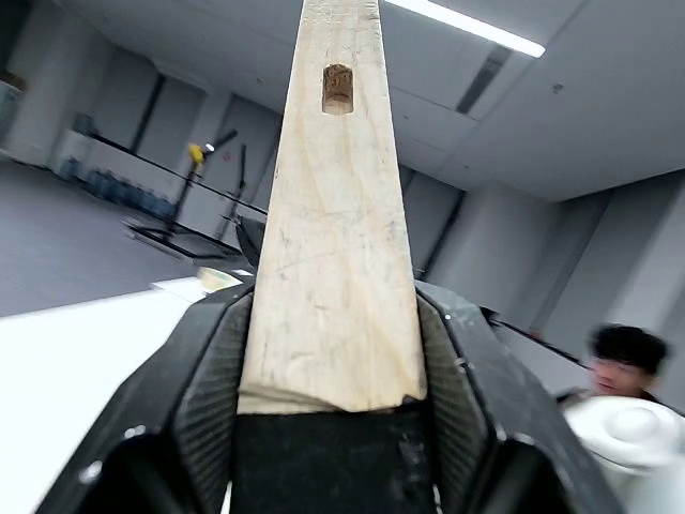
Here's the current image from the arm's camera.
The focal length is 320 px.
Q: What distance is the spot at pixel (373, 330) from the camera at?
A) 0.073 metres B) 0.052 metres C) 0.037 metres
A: A) 0.073 metres
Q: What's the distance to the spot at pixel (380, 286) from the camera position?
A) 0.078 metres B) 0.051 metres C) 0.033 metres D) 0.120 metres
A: A) 0.078 metres
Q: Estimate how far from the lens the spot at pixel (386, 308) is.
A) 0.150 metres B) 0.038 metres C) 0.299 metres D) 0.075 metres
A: D) 0.075 metres
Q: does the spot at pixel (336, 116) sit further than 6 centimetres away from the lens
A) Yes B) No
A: A) Yes
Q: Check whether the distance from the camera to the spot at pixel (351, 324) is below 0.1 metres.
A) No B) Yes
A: B) Yes
